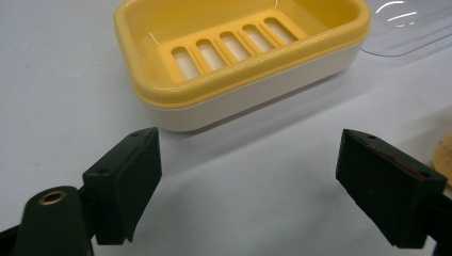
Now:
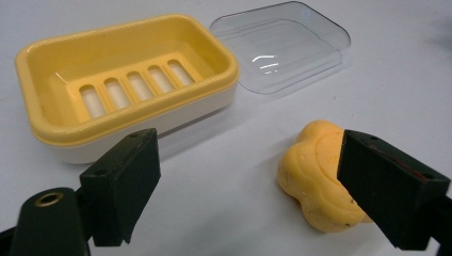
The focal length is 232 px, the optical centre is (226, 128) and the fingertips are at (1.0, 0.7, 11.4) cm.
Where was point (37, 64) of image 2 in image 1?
[133, 22]
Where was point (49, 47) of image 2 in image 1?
[144, 3]
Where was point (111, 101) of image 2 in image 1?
[206, 64]
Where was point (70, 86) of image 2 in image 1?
[163, 49]
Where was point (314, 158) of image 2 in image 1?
out of view
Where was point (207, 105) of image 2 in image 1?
[321, 67]
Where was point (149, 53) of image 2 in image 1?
[243, 11]
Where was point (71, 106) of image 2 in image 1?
[165, 69]
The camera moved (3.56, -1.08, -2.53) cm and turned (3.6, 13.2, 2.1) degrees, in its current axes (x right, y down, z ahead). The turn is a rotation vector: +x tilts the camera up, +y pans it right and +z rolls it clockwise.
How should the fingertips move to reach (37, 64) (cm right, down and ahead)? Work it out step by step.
Same point in image 1: (133, 22)
Lens distortion: small
With the camera's turn undone = (133, 22) rotated by (-3.6, -13.2, -2.1) degrees = (63, 31)
Shift in y = 31 − 64 = -33 px
Pixels from centre = 31 − 128 = -97 px
Depth = (focal length × move down − pixels from centre × move ahead) / shift = (232 × (-1.08) − (-97) × (-2.53)) / (-33) = (-250.56 − 245.41) / (-33) = -495.97 / (-33) = 15.0 cm
Right of the camera = (x − centre x) × depth / focal length = (37 − 226) × 15.0 / 232 = -12.2 cm
Down from the camera = (y − centre y) × depth / focal length = (64 − 128) × 15.0 / 232 = -4.1 cm
Offset = (right, down, depth) − fingertips = (-12.2, -4.1, 15.0) − (1.0, 0.7, 11.4) = (-13.2, -4.8, 3.6) cm
Is that point where the fingertips would close? no
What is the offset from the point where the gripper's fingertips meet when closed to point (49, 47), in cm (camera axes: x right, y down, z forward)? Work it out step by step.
Same point in image 1: (144, 3)
Lens distortion: small
With the camera's turn undone = (144, 3) rotated by (-3.6, -13.2, -2.1) degrees = (76, 12)
Shift in y = 12 − 47 = -35 px
Pixels from centre = 12 − 128 = -116 px
Depth = (focal length × move down − pixels from centre × move ahead) / shift = (232 × (-1.08) − (-116) × (-2.53)) / (-35) = (-250.56 − 293.48) / (-35) = -544.04 / (-35) = 15.5 cm
Right of the camera = (x − centre x) × depth / focal length = (49 − 226) × 15.5 / 232 = -11.8 cm
Down from the camera = (y − centre y) × depth / focal length = (47 − 128) × 15.5 / 232 = -5.4 cm
Offset = (right, down, depth) − fingertips = (-11.8, -5.4, 15.5) − (1.0, 0.7, 11.4) = (-12.8, -6.1, 4.1) cm
Is that point where the fingertips would close? no
